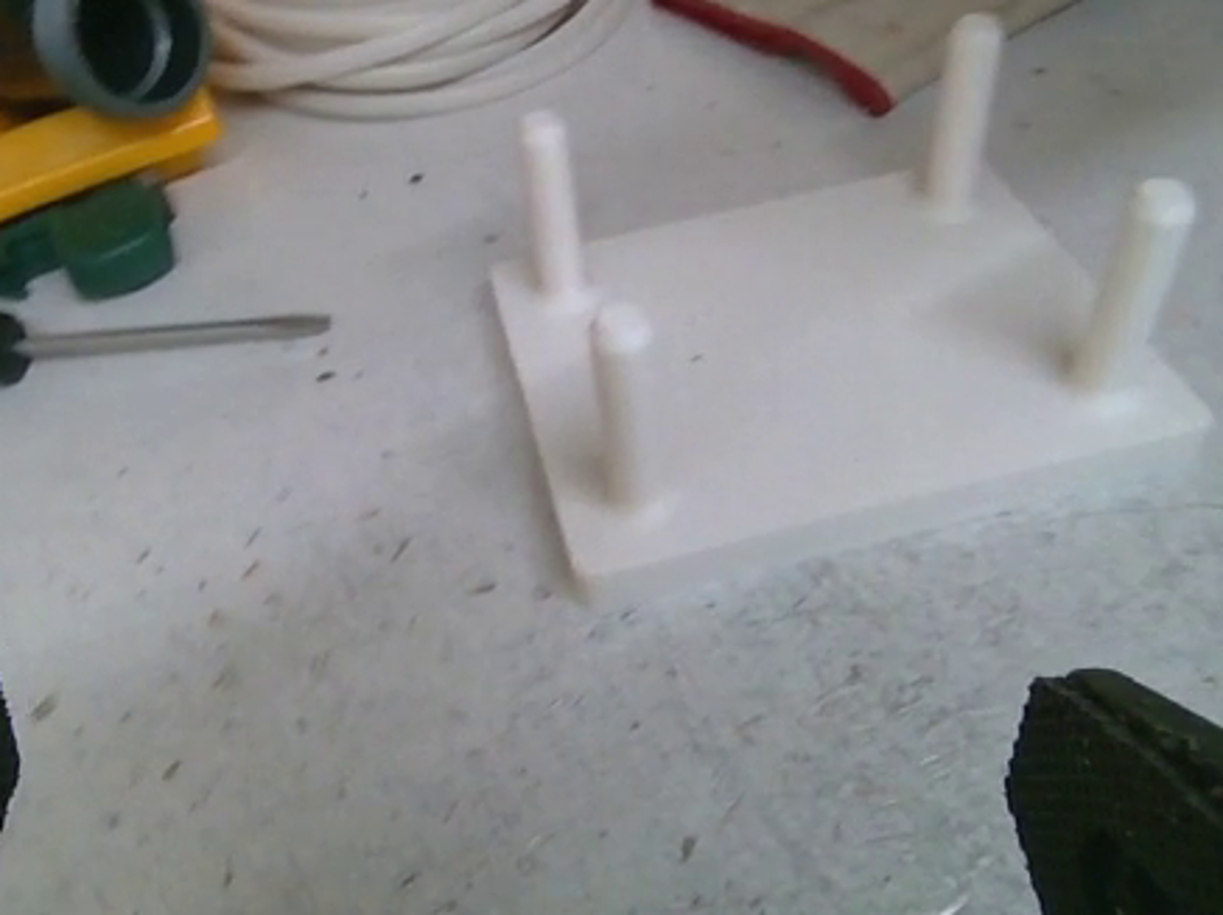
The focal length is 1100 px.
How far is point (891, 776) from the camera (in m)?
0.225
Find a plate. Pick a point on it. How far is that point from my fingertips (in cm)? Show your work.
Where the fingertips would meet: pixel (521, 732), depth: about 9.5 cm
Plate: pixel (832, 365), depth: about 29.2 cm
Ahead = object depth - fingertip depth = 29.2 - 9.5 = 19.7 cm
Right of the fingertips: about 8.5 cm
Down from the fingertips: about -2.9 cm
Straight-line distance = sqrt(ahead^2 + right^2 + down^2) = sqrt(19.7^2 + 8.5^2 + (-2.9)^2) = 21.7 cm
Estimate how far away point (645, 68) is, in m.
0.439
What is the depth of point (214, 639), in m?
0.273
